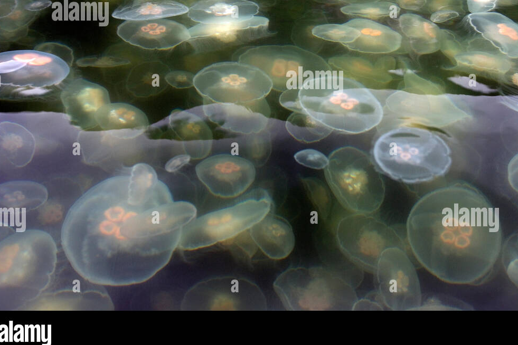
Query: How far is the translucent jellyfish bell at (454, 234) from me, looking through this camera? Reply in plain English.
Result: The translucent jellyfish bell at (454, 234) lies at roughly 1.20m from the camera.
Query: From the camera, how far is the moon jellyfish at (108, 228)? Reply in plain English.
Result: The camera is separated from the moon jellyfish at (108, 228) by 1.16m.
Query: What's the depth to the point at (367, 166)? Reply in plain English.
Result: Measured from the camera, the point at (367, 166) is 1.32m away.
Query: What's the depth of the point at (305, 199) in this frame? Reply in plain English.
Result: The point at (305, 199) appears at a camera distance of 1.25m.
Query: Range to the point at (13, 108)? Reply in plain English.
Result: The distance from the camera to the point at (13, 108) is 1.41m.
Query: Check whether the distance from the camera to the point at (106, 191) is below 2m.
Result: yes
